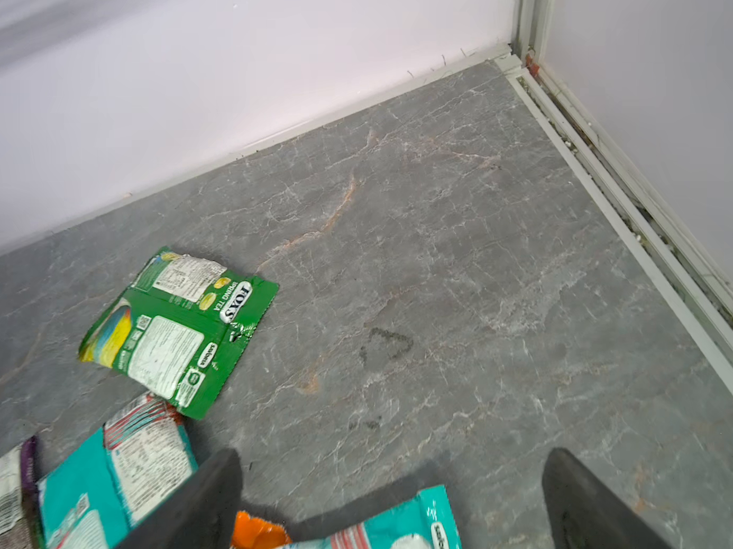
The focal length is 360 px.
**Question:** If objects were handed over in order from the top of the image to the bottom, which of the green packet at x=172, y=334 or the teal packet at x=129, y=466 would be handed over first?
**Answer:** the green packet

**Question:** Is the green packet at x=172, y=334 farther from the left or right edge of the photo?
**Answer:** right

